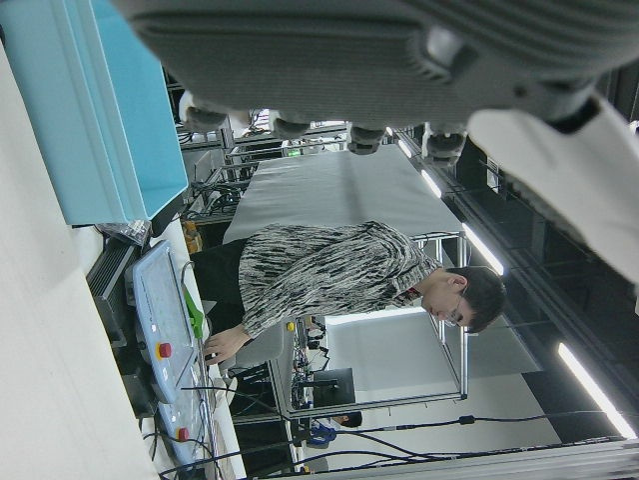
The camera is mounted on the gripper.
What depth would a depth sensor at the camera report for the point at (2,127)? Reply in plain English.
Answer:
From where the picture was taken, the point at (2,127) is about 56.5 centimeters away.
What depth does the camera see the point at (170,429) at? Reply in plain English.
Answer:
From where the picture was taken, the point at (170,429) is about 107.0 centimeters away.
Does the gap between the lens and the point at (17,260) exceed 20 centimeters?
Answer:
Yes.
